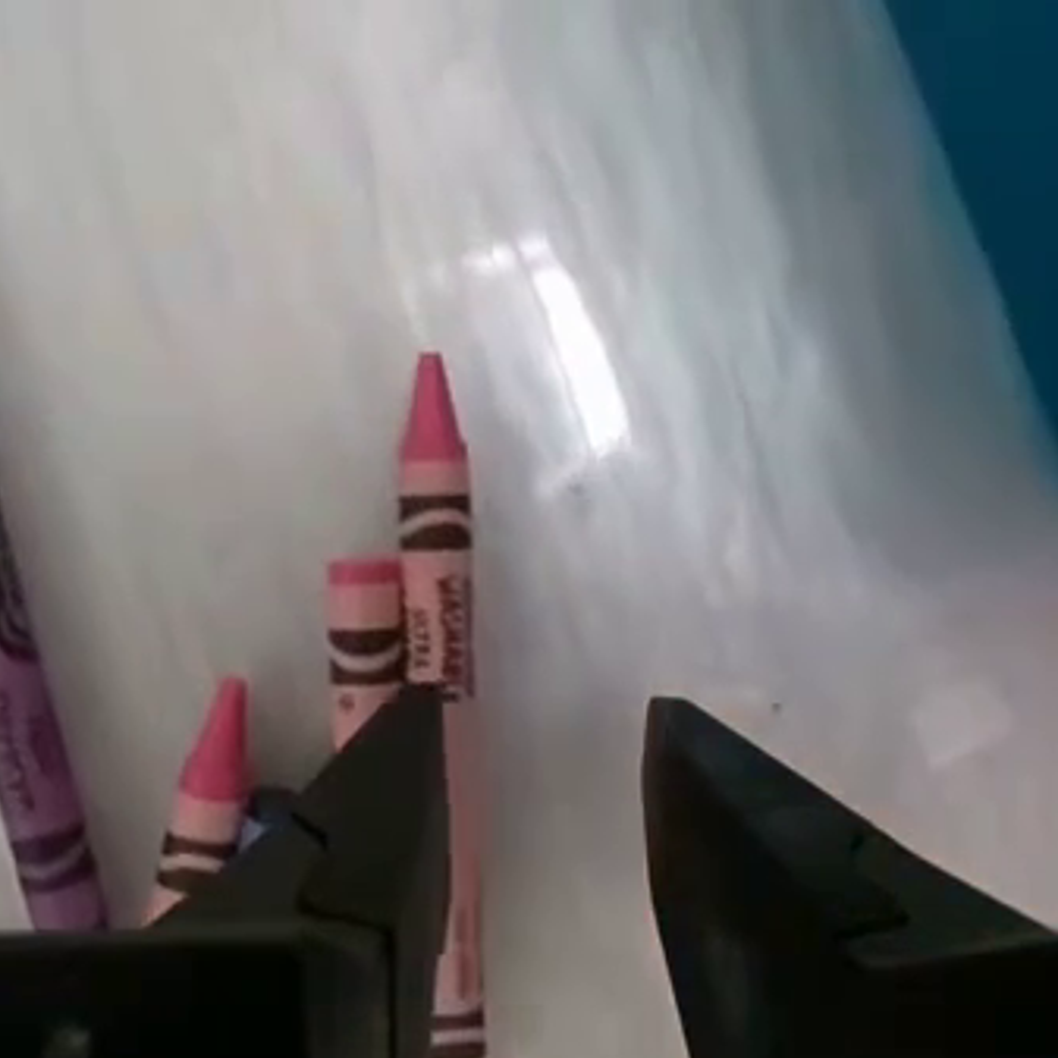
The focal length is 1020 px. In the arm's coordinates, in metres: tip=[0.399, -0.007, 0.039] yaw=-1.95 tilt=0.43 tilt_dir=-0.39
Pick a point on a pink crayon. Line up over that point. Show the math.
Pink crayon: at (437, 642)
Where the gripper would land: (542, 733)
Error right in the image ≈ -0.012 m
Error up in the image ≈ 0.010 m
Image right, in the arm's axes = (cos(yaw), sin(yaw)) = (cos(-1.95), sin(-1.95)) = (-0.370, -0.929)
Image up, in the arm's axes = (-sin(yaw), cos(yaw)) = (0.929, -0.370)
Move = error right × image right + error up × image up = -0.012 × (-0.370, -0.929) + 0.010 × (0.929, -0.370) = (0.014, 0.007) m
Goal = tip + move = (0.399, -0.007) + (0.014, 0.007) = (0.413, 0.000) m
Distance to move = √(0.014² + 0.007²) = 0.016 m
Lined up before moving (within 0.02 m)? 0.016 < 0.02, so yes
